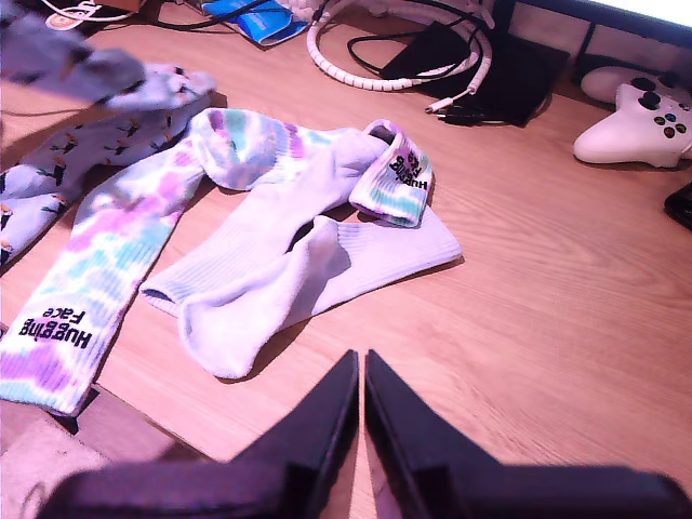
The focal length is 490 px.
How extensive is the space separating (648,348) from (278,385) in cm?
26.8

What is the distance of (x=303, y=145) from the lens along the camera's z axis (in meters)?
0.473

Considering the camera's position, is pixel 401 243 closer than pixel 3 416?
Yes

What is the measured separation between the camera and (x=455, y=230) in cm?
42.9

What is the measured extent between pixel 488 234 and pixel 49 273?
0.356 metres

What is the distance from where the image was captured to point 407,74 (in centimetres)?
57.3

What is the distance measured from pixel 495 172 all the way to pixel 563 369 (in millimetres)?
211

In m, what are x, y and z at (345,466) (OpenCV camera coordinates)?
(-0.002, 0.042, 0.101)

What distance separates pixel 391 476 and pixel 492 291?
12.47 inches

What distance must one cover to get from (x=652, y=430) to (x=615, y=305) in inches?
3.89

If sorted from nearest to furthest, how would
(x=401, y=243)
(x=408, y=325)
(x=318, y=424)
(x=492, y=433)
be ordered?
(x=318, y=424) → (x=492, y=433) → (x=408, y=325) → (x=401, y=243)

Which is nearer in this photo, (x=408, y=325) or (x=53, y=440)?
(x=408, y=325)

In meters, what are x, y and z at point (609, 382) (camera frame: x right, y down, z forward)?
(0.177, 0.083, 0.341)

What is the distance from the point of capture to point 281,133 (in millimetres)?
461

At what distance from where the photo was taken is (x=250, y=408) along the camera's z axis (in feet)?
1.055

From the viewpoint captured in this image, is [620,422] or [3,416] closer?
[620,422]

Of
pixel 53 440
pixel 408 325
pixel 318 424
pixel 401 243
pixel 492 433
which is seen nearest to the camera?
pixel 318 424

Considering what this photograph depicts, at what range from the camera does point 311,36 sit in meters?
0.615

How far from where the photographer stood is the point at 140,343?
0.349 metres

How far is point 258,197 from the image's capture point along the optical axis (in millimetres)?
436

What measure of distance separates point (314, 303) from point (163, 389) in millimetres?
119

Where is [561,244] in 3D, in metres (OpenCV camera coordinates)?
(0.178, -0.015, 0.421)

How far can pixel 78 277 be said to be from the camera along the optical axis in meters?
0.368
